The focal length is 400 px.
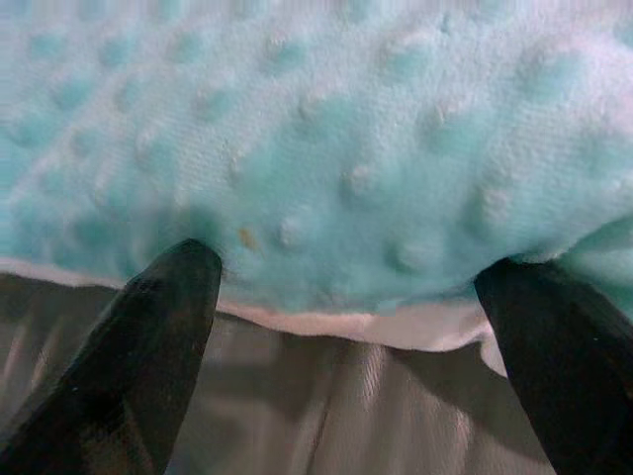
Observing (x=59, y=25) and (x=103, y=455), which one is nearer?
(x=103, y=455)

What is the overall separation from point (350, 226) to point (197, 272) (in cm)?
3.5

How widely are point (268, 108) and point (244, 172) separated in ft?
0.048

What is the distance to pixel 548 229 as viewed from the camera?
0.235 ft

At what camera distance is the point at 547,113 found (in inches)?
2.66

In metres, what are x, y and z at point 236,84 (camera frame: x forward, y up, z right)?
(0.090, 0.034, -0.018)

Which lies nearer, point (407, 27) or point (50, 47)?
point (407, 27)

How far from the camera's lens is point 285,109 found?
8.4 centimetres

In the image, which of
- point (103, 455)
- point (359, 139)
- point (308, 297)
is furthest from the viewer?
point (308, 297)

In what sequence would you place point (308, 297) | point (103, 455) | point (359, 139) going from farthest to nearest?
point (308, 297), point (359, 139), point (103, 455)

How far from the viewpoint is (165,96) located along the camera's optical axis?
0.319 ft

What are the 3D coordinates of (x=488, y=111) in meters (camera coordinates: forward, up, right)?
(0.071, 0.022, 0.030)

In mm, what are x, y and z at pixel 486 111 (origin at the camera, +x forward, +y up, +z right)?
(71, 22, 30)

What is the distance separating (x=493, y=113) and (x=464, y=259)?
0.093 feet

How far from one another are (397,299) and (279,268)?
2.9 cm

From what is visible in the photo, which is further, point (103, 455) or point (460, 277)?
point (460, 277)

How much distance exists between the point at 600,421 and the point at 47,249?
0.138 metres

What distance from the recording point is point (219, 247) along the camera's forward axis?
0.096 metres

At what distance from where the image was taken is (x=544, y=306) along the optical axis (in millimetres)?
74

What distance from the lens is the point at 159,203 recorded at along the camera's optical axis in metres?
0.097

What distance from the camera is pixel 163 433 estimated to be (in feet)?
0.225

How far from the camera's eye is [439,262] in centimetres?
8.1

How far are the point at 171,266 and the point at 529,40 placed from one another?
81 mm
